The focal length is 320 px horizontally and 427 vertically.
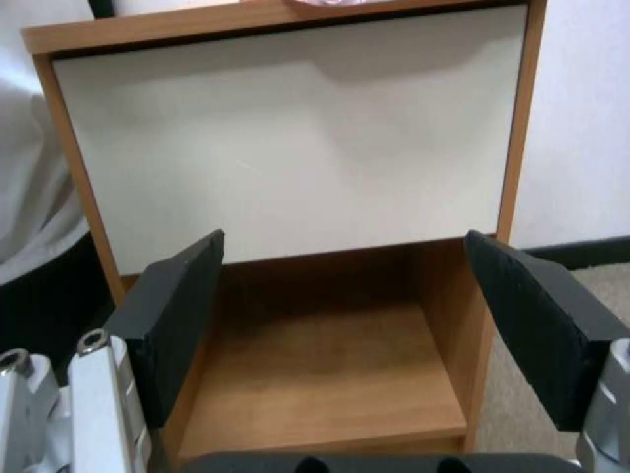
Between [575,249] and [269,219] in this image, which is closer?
[269,219]

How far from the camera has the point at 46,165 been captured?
1.026ft

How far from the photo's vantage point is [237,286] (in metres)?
0.65

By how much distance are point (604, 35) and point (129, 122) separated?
72.4 cm

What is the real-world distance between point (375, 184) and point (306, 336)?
318 millimetres

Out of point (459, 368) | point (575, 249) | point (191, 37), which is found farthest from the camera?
point (575, 249)

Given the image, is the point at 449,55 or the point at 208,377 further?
the point at 208,377

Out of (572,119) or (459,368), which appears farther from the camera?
(572,119)

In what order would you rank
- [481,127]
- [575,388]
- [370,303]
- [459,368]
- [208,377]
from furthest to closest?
[370,303] → [208,377] → [459,368] → [481,127] → [575,388]

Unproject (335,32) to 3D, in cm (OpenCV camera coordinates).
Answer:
(1.4, -11.2, 23.3)

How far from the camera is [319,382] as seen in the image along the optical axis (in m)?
0.48

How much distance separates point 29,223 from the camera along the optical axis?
288 millimetres

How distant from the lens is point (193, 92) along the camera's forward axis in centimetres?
24.4

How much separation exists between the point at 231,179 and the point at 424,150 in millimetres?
162

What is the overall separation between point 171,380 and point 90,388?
0.94 inches

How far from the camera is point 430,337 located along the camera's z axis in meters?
0.51

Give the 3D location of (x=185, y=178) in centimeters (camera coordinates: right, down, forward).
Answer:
(-11.0, -3.7, 26.9)

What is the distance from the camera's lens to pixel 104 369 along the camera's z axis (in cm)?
7.0

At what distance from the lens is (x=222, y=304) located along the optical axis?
2.002ft

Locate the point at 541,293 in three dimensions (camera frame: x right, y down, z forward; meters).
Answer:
(0.061, 0.011, 0.086)

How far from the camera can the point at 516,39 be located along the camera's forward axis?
0.24 m

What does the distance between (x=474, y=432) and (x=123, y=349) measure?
0.45 meters

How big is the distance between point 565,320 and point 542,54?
0.63 meters
